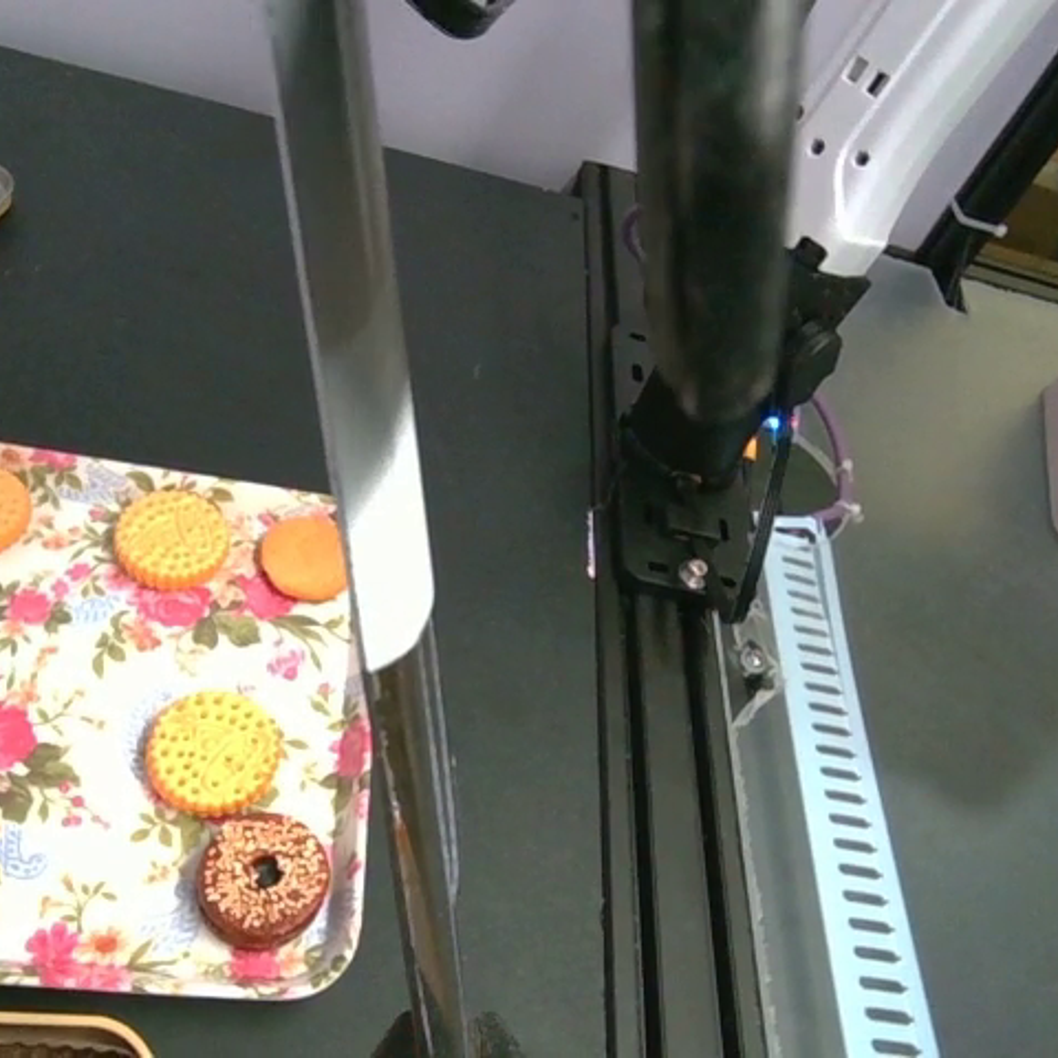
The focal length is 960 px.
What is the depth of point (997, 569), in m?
0.535
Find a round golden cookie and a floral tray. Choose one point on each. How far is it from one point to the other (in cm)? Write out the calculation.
Round golden cookie: pixel (212, 748), depth ≈ 34.5 cm
Floral tray: pixel (5, 693), depth ≈ 35.0 cm
Gap across the image ≈ 8.0 cm
Depth gap = 35.0 - 34.5 = 0.5 cm
Straight-line distance = √(gap across the image² + depth gap²) = √(8.0² + 0.5²) = 8.0 cm
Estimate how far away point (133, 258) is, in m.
0.526
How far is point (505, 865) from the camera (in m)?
0.359
